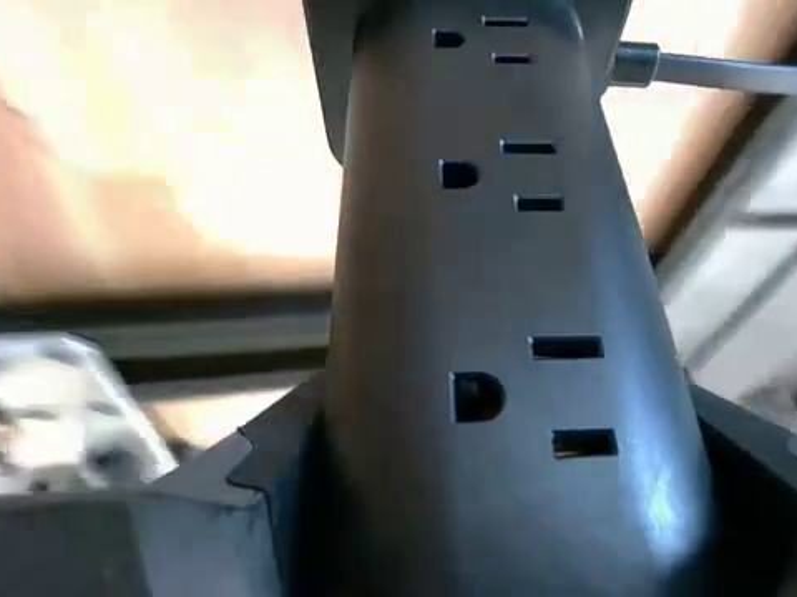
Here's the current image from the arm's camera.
* **sideways move to the dark power strip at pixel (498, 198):** 4 mm left
* **Vertical direction from the gripper axis to the dark power strip in wrist view:** Up
